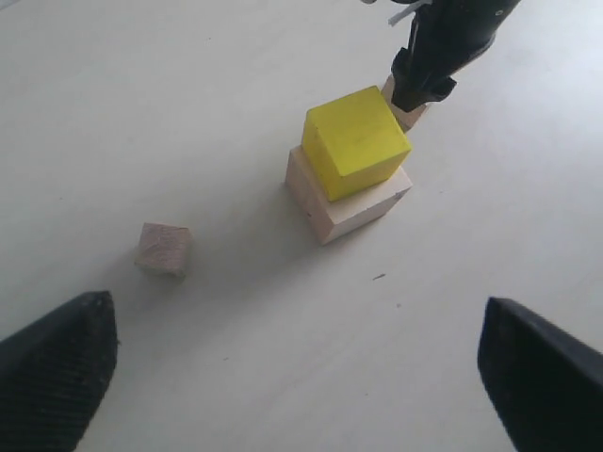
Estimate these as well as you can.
**Question:** Would a hand coming straight in from the right edge of the frame pass the smaller wood cube at column 407, row 120's horizontal position before reaching the tiny pale wood cube at column 164, row 245's?
**Answer:** Yes

**Question:** Which sideways direction, left or right, would not bring the gripper nearer to the smaller wood cube at column 407, row 120 as the camera sees it?
**Answer:** Left

